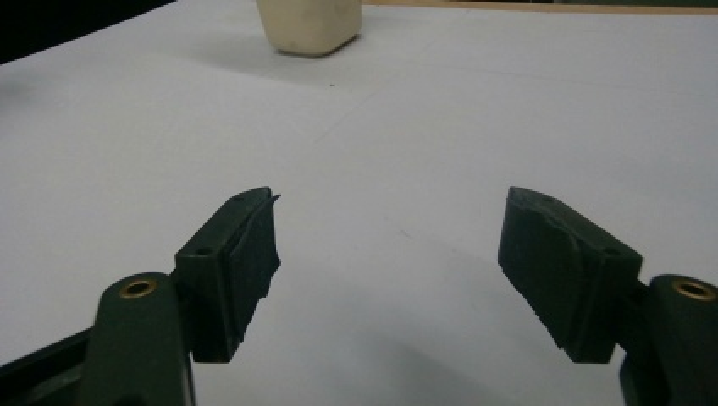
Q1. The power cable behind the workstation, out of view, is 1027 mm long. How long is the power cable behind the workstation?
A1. The power cable is 1027 mm long.

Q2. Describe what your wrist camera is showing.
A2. Two dark gripper fingers are held open over a white surface, with the lower part of a cream-coloured object visible at the top.

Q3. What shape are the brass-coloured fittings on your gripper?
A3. Round, like rings

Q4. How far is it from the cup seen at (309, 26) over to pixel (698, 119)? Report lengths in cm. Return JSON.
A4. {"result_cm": 28.4}

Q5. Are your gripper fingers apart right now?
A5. Yes, there is an open gap between them.

